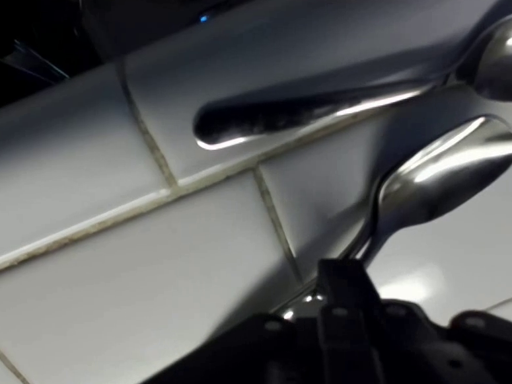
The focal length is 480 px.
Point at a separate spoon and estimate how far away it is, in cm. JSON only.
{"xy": [456, 166], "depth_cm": 16.6}
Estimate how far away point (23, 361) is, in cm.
18.2
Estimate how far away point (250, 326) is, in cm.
11.9
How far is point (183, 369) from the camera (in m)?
0.103
